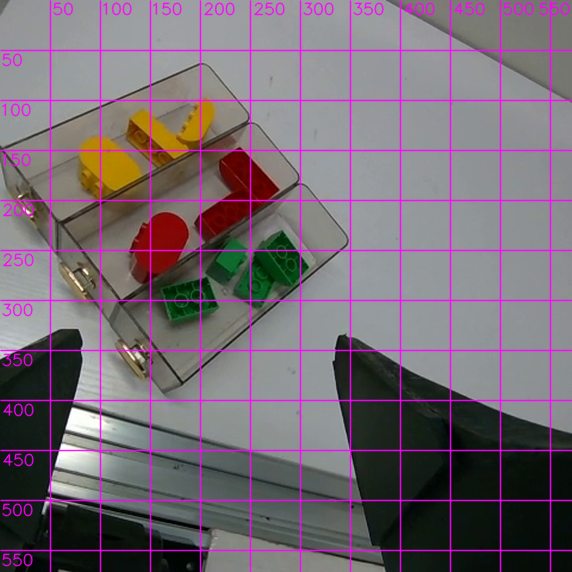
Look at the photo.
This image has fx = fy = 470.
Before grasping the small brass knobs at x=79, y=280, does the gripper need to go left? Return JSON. {"result": true}
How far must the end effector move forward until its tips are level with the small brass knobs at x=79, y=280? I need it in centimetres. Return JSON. {"result_cm": 16.5}
